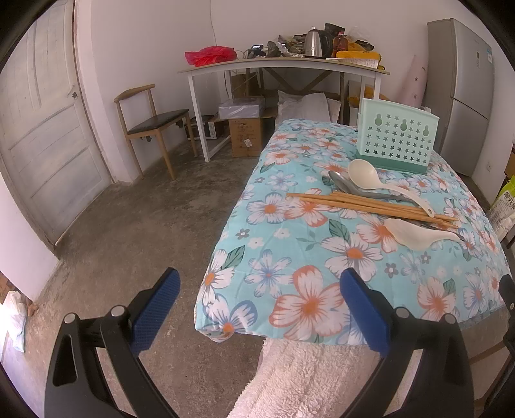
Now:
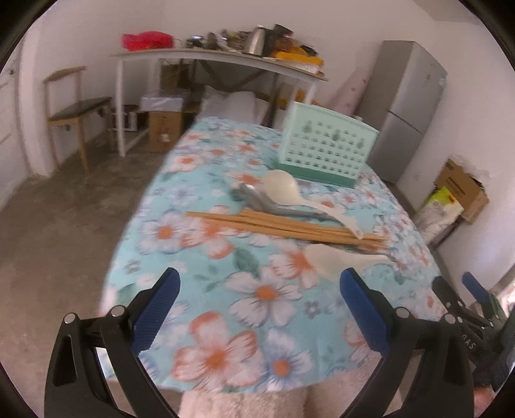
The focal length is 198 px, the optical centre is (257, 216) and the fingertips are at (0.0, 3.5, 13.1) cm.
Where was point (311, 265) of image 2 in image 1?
[391, 234]
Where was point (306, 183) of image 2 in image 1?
[384, 171]
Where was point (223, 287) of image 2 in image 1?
[320, 247]
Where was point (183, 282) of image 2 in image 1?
[286, 243]
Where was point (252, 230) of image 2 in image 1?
[341, 206]
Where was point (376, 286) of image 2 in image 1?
[444, 259]
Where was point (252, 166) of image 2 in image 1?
[336, 158]
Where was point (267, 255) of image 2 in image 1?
[354, 225]
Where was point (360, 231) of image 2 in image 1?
[431, 211]
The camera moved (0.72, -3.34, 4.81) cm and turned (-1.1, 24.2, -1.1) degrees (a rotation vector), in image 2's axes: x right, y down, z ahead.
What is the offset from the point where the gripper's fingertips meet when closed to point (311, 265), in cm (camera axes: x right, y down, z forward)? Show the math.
Same point in image 1: (391, 234)
Lens distortion: large, but it mostly cancels out here
With the camera's turn undone = (391, 234) rotated by (1.1, -24.2, 1.1) degrees = (291, 229)
Disparity in y = 229 − 265 = -36 px
Pixels from centre = 229 − 216 = 13 px
Depth = (focal length × move down − pixels from centre × move ahead) / disparity = (198 × (-3.34) − 13 × 4.81) / (-36) = (-661.32 − 62.53) / (-36) = -723.85 / (-36) = 20.1 cm
Right of the camera ≈ 5.7 cm
Down from the camera ≈ 5.3 cm
From the fingertips = (right, down, depth) − fingertips = (5.7, 5.3, 20.1) − (0.0, 3.5, 13.1) = (5.7, 1.8, 7.0) cm
Between the fingers? no
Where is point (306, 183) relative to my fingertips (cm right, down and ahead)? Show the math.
Same point in image 1: (384, 171)
Lens distortion: too large to triangulate
Depth by eye ≈ 34.6 cm
Right of the camera ≈ 8.8 cm
Down from the camera ≈ -5.9 cm
From the fingertips = (right, down, depth) − fingertips = (8.8, -5.9, 34.6) − (0.0, 3.5, 13.1) = (8.8, -9.4, 21.5) cm
Between the fingers? no
